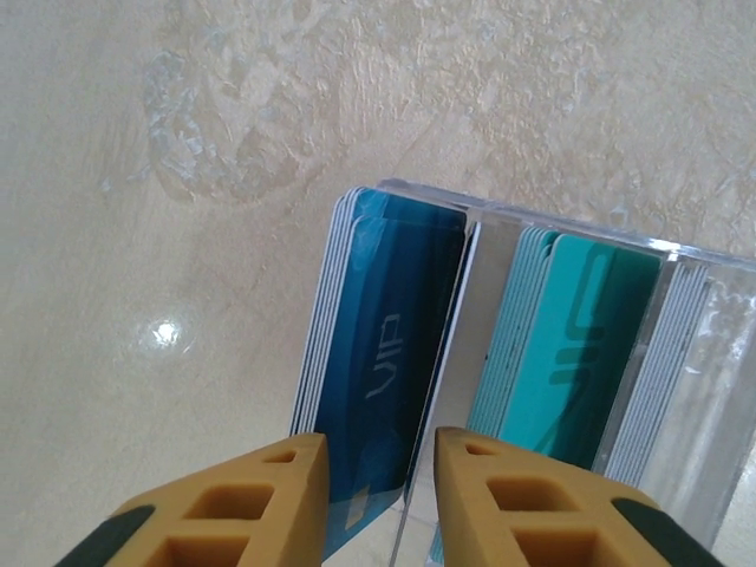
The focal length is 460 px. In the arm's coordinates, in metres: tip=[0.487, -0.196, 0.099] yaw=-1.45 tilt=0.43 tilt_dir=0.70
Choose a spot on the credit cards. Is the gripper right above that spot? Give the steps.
Credit cards: at (378, 343)
Spot straight below the gripper: (395, 414)
Error right in the image ≈ -0.003 m
Error up in the image ≈ 0.020 m
Image right, in the arm's axes = (cos(yaw), sin(yaw)) = (cos(-1.45), sin(-1.45)) = (0.121, -0.993)
Image up, in the arm's axes = (-sin(yaw), cos(yaw)) = (0.993, 0.121)
Move = error right × image right + error up × image up = -0.003 × (0.121, -0.993) + 0.020 × (0.993, 0.121) = (0.019, 0.005) m
Target = tip + move = (0.487, -0.196) + (0.019, 0.005) = (0.506, -0.191) m
Distance to move = √(0.019² + 0.005²) = 0.01965 m
Lined up (within 0.02 m)? 0.01965 < 0.02, so yes
